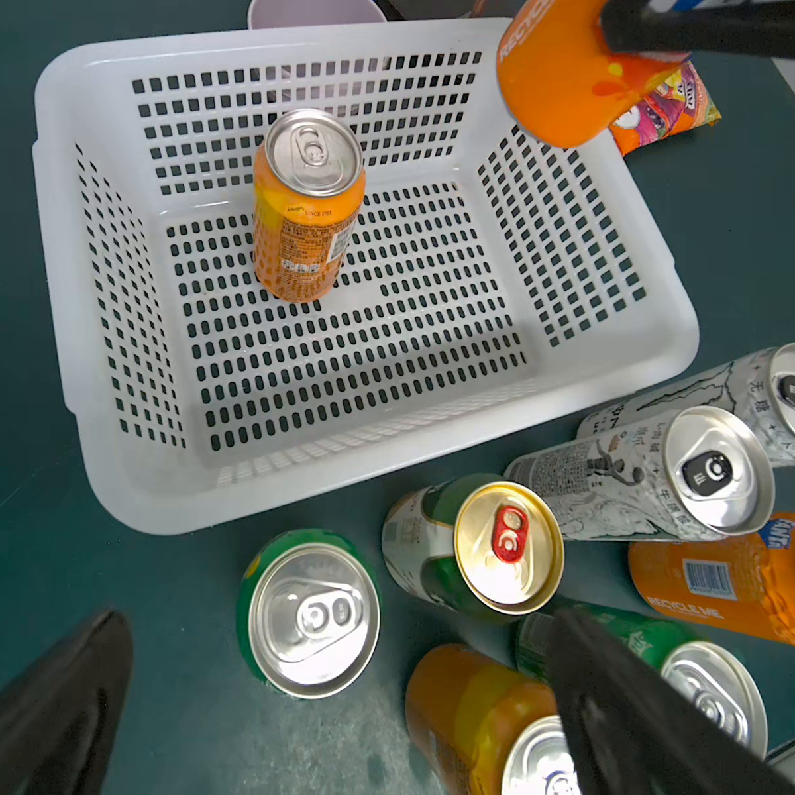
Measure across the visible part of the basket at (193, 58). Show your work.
Physical size ≈ 35.0 cm
Opposite edges: (52, 315), (614, 143)
Apparent size = sqrt((614 - 52)^2 + (315 - 143)^2) = 588 px
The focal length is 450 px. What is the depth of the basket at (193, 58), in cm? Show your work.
Distance from the camera = focal length * physical size / apparent size = 450 * 35.0 / 588 = 26.8 cm
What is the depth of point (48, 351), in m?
0.31
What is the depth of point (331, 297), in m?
0.35
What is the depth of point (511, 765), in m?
0.18
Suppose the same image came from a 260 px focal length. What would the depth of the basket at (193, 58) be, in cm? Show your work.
Distance from the camera = focal length * physical size / apparent size = 260 * 35.0 / 588 = 15.5 cm
